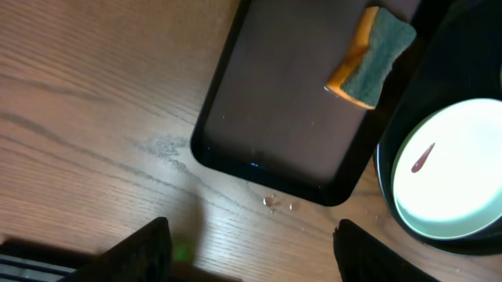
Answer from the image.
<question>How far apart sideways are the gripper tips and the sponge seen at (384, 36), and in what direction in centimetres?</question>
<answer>Right by 13.2 centimetres.</answer>
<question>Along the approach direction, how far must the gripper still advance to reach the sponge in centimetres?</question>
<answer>20.3 centimetres.</answer>
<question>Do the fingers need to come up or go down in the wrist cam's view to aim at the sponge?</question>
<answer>Up.</answer>
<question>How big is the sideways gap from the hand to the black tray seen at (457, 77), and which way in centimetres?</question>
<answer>Right by 24.5 centimetres.</answer>
